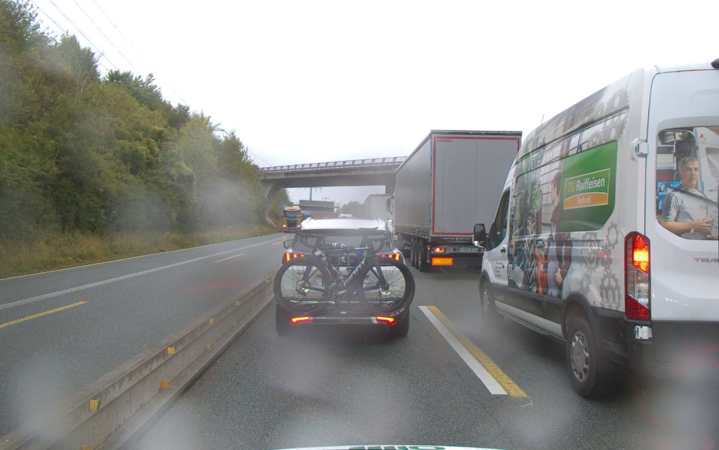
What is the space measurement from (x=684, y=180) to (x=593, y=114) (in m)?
1.41

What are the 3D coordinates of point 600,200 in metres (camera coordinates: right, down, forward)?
(2.04, -0.17, 5.26)

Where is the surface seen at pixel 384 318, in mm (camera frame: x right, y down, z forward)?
(213, 1071, 6963)

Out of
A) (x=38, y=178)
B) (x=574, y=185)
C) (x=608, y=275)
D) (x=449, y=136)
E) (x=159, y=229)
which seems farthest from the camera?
(x=159, y=229)

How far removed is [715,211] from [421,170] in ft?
41.1

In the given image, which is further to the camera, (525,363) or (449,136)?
(449,136)

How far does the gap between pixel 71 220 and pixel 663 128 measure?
28.5 m

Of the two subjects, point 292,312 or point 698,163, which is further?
point 292,312

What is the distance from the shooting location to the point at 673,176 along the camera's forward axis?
14.6 feet

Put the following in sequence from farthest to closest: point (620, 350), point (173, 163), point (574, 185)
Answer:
point (173, 163) → point (574, 185) → point (620, 350)

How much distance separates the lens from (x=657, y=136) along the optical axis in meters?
4.50

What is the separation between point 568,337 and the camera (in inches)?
239

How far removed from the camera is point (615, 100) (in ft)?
16.6

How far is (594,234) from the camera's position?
5234 mm

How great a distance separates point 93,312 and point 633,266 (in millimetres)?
8659

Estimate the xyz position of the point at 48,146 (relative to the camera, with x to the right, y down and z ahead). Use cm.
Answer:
(-1454, -329, 2775)

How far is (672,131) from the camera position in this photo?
4.49 meters

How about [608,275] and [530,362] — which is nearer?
[608,275]

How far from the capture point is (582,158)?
5.77 m

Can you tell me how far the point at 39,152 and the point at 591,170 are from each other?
27.1 meters

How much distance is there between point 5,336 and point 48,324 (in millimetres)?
974

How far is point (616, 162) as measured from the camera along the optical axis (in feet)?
16.2

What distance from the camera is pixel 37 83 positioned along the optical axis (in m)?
33.2
